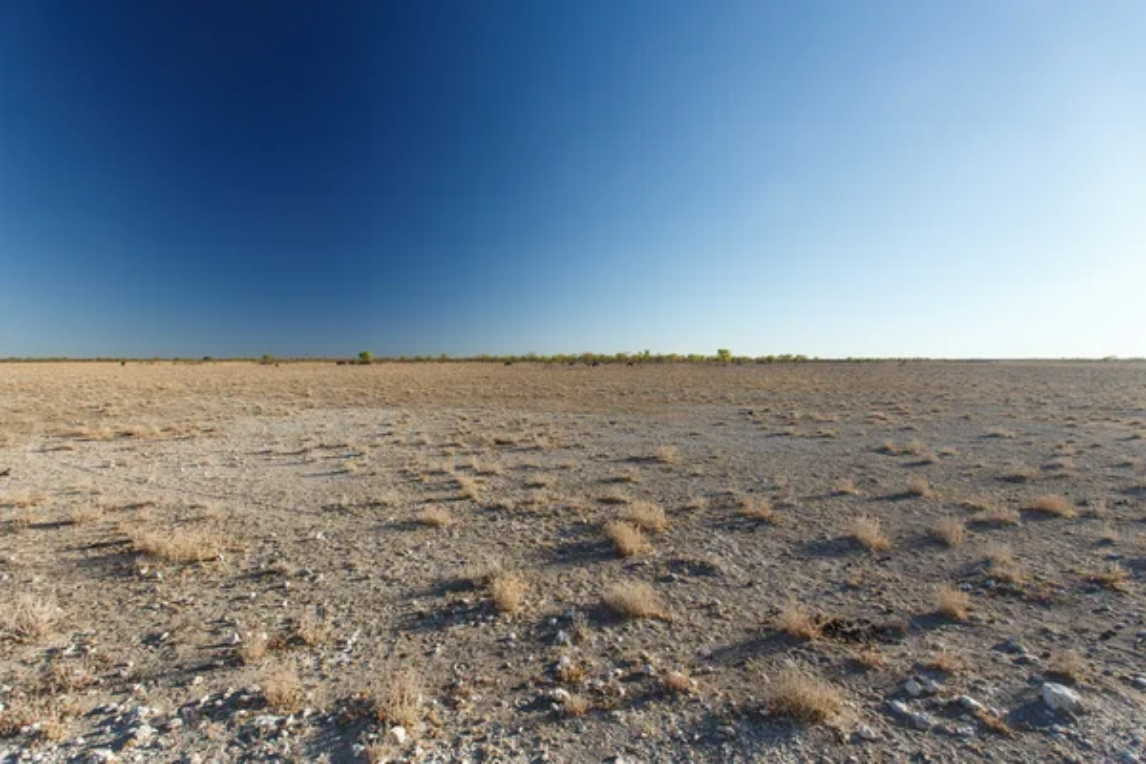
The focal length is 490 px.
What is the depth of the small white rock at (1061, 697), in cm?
366.4
